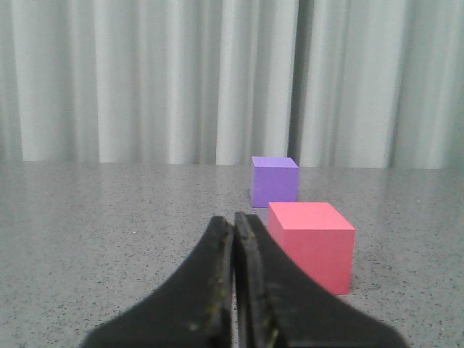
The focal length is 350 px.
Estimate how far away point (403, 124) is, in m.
0.767
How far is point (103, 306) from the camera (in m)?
0.280
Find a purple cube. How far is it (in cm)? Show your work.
Location: (274, 174)
Opposite edges: (251, 181), (297, 181)
Apparent size = 297 - 251 = 46 px
Physical size ≈ 6.3 cm
Depth = focal length * physical size / apparent size = 350 * 6.3 / 46 = 47.9 cm
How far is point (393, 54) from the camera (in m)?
0.694
